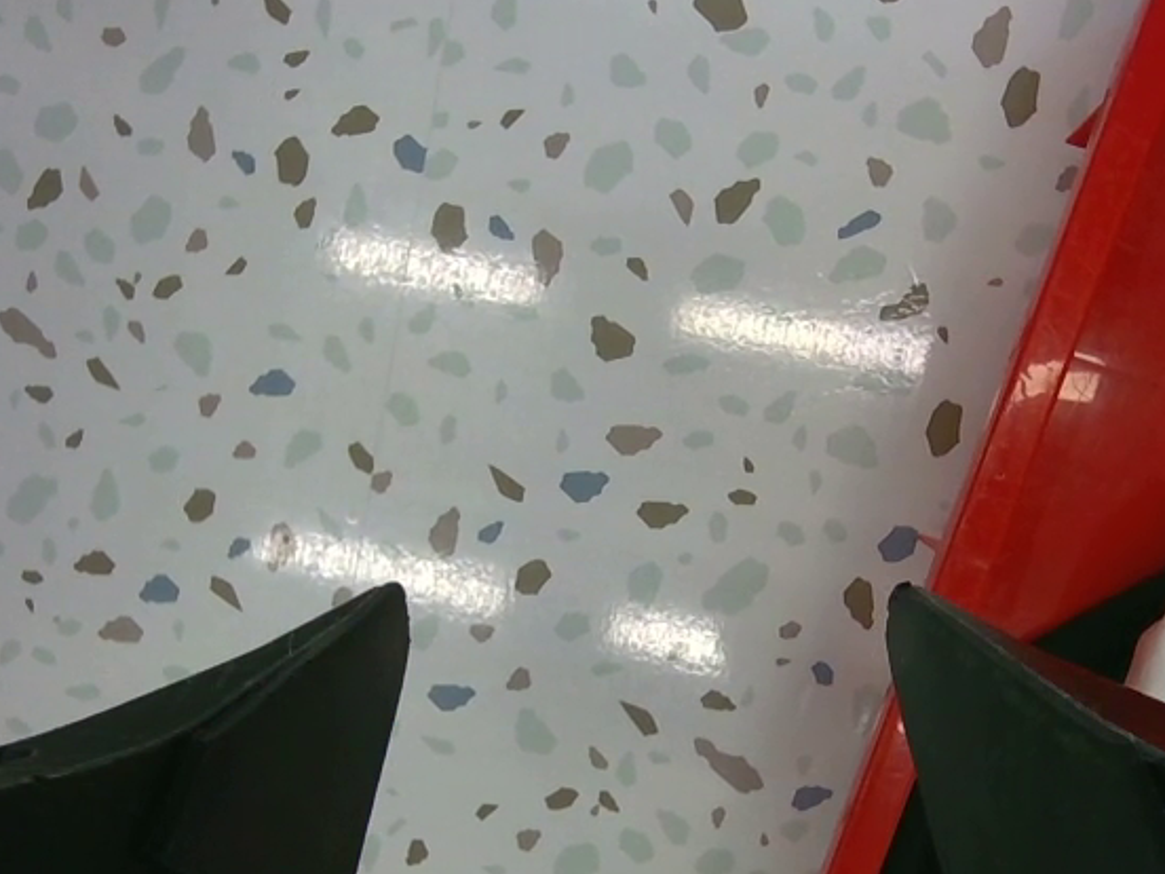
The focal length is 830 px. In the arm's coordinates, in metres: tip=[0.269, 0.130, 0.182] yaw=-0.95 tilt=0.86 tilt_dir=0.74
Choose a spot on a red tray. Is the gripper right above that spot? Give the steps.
Red tray: pixel (1153, 408)
Going straight down, the gripper lands at: (711, 544)
Gap right in the picture ≈ 0.155 m
Gap up in the picture ≈ 0.050 m
Picture right, in the arm's axes = (cos(yaw), sin(yaw)) = (cos(-0.95), sin(-0.95)) = (0.582, -0.813)
Picture up, in the arm's axes = (-sin(yaw), cos(yaw)) = (0.813, 0.582)
Move = gap right · picture right + gap up · picture up = 0.155 · (0.582, -0.813) + 0.050 · (0.813, 0.582) = (0.131, -0.097) m
New position = tip + move = (0.269, 0.130) + (0.131, -0.097) = (0.400, 0.033) m
Length of the move = √(0.131² + (-0.097)²) = 0.163 m
Lined up (within 0.02 m)? 0.163 ≥ 0.02, so no
